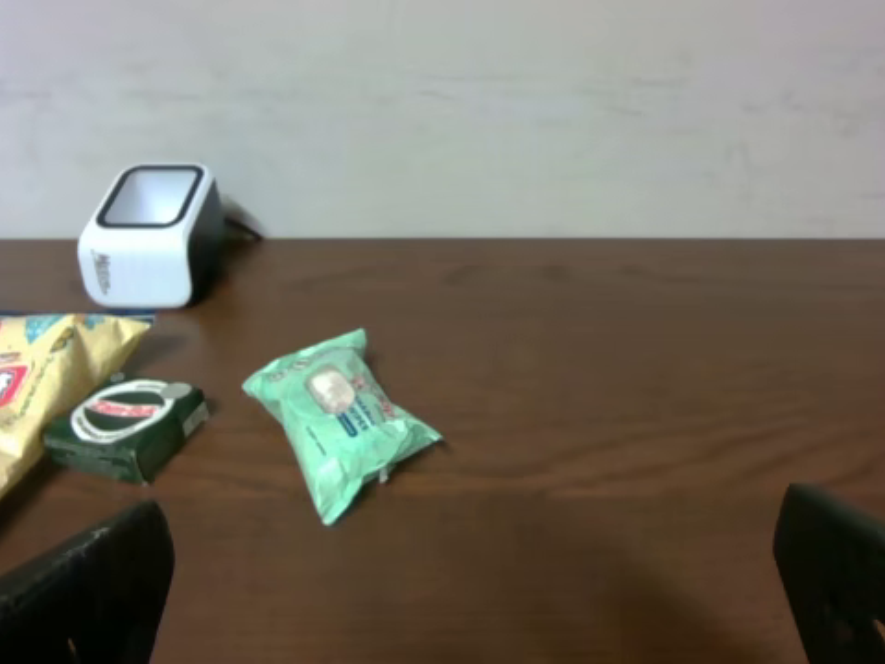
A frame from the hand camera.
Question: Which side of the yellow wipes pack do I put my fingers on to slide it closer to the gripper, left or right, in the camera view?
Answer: Left

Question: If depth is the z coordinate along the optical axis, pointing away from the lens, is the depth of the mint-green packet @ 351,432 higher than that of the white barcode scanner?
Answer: No

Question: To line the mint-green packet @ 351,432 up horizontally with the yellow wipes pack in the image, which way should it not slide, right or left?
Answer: Right

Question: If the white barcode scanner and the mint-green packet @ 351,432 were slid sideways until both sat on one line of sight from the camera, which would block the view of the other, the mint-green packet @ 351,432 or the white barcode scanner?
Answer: The mint-green packet

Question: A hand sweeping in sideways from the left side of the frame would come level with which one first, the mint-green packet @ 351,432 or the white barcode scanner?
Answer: The white barcode scanner

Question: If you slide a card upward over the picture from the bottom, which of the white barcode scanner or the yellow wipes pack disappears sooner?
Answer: The yellow wipes pack

